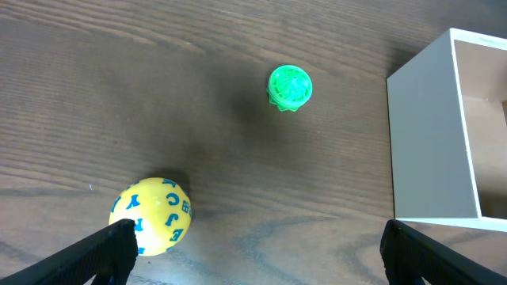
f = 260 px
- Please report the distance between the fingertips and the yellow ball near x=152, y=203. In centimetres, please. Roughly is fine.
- Roughly 13 cm.
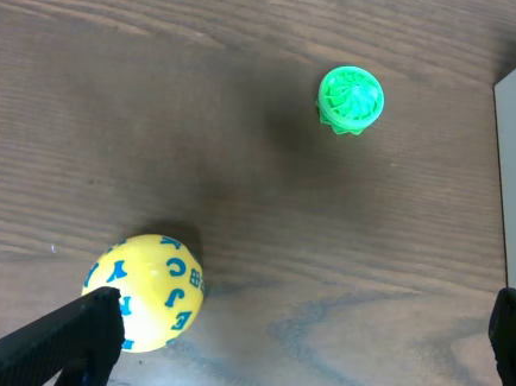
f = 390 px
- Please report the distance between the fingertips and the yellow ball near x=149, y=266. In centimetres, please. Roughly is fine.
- Roughly 14 cm.
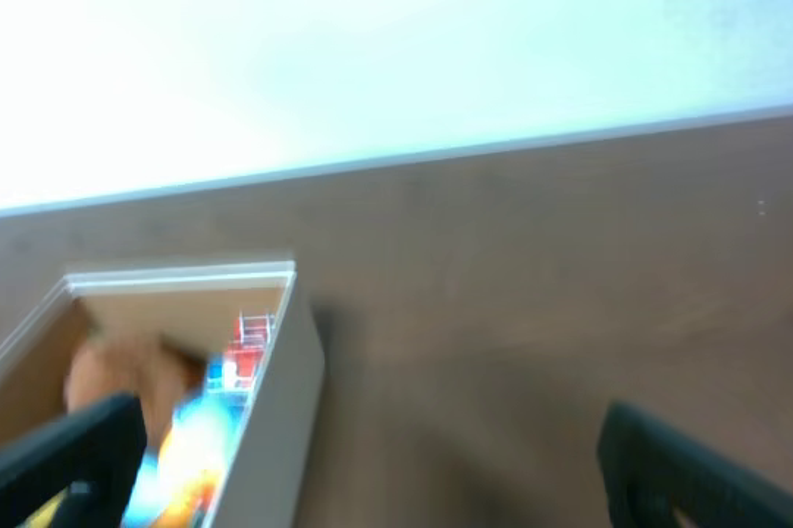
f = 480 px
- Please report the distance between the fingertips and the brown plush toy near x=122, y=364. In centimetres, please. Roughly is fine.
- Roughly 26 cm.
